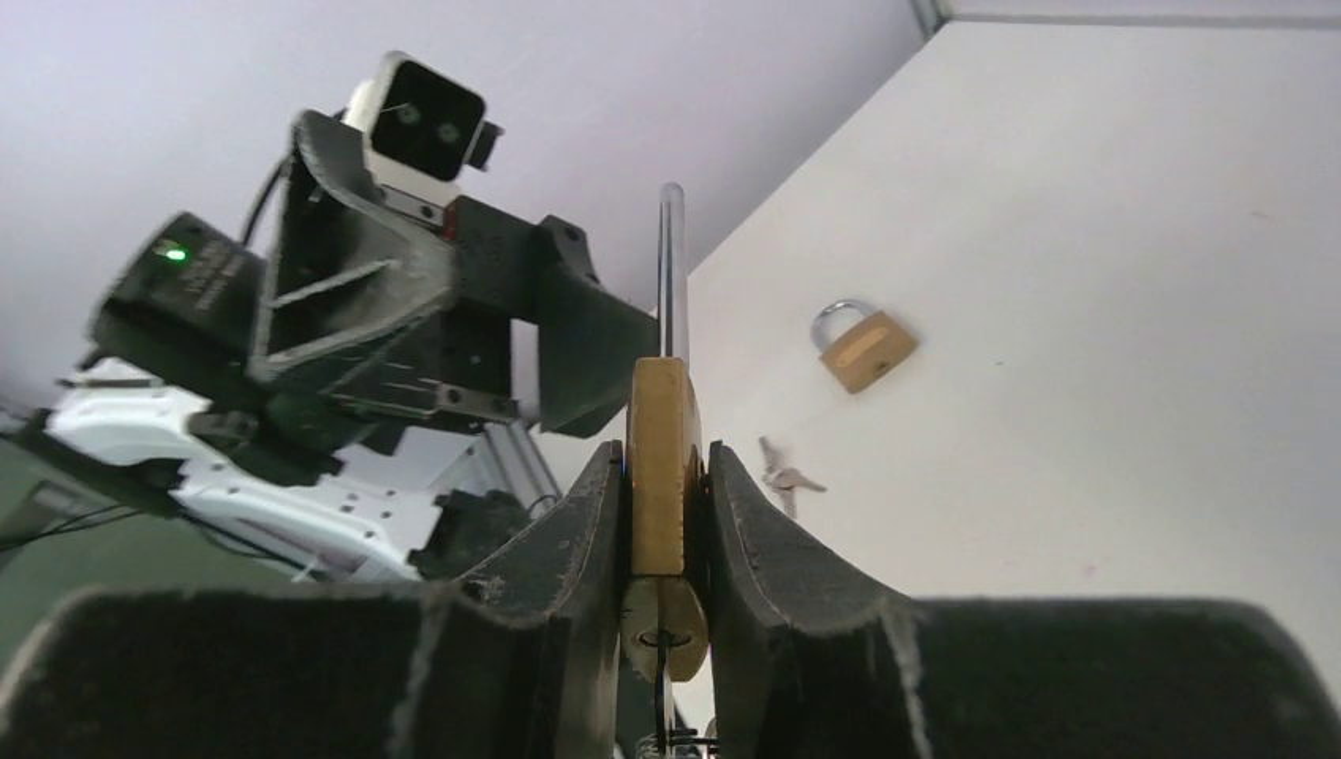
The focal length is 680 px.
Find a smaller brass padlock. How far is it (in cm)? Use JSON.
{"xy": [878, 343], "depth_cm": 55.9}
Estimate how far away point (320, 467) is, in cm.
35.1
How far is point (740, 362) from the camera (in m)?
0.667
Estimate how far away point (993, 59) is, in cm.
72.6
